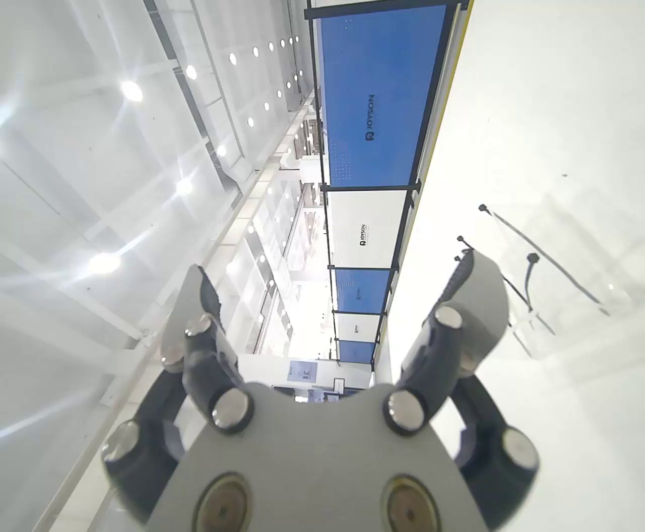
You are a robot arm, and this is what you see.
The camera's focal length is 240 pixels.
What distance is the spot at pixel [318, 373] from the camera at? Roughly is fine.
547 centimetres.
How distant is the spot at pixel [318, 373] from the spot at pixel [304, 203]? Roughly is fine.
528 centimetres.
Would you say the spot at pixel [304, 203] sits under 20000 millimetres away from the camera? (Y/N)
Y.
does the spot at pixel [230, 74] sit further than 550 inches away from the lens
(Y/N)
N.
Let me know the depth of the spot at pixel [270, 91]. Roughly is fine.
753 centimetres.
